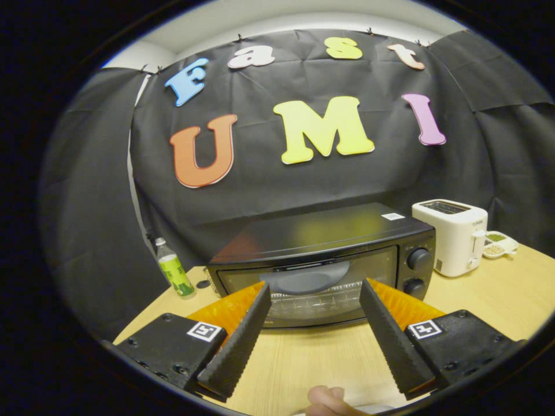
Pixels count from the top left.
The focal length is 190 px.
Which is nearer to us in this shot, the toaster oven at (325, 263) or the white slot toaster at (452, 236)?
toaster oven
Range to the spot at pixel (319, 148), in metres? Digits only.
0.643
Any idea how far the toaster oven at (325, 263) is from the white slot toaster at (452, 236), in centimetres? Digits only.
27.8
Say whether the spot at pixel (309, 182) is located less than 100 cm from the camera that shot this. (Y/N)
Y.
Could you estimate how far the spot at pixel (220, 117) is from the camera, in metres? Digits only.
0.695
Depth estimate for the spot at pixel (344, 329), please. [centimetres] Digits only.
24.7
